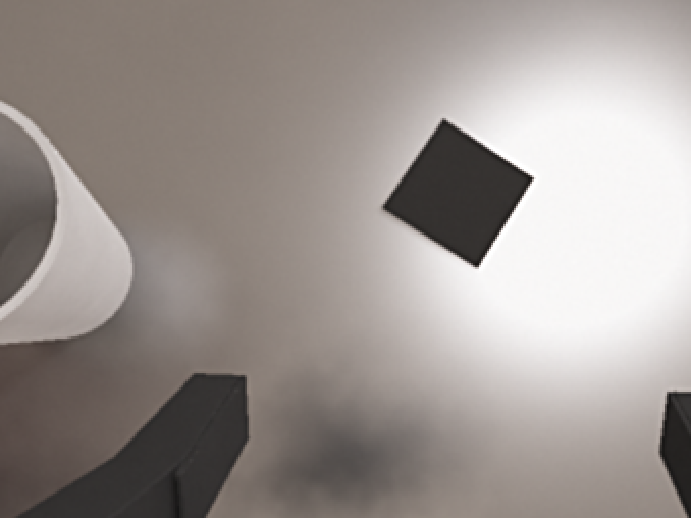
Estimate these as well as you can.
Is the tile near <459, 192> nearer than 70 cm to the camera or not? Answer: yes
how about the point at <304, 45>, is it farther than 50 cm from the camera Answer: no
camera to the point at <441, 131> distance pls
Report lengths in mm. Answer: ~354 mm
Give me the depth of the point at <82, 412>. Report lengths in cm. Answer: ~33.8 cm
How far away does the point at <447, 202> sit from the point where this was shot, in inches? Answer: ~13.7 in
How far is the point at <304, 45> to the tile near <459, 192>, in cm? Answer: ~11.0 cm
